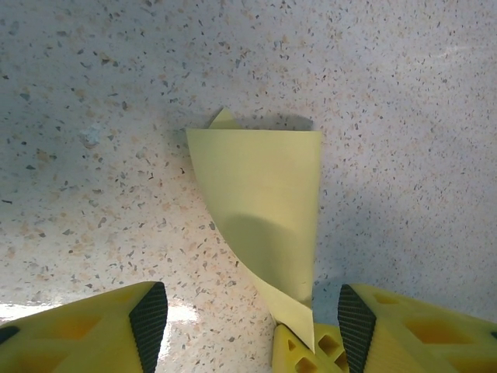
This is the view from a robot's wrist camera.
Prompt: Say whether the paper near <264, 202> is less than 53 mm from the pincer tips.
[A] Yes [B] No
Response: [B] No

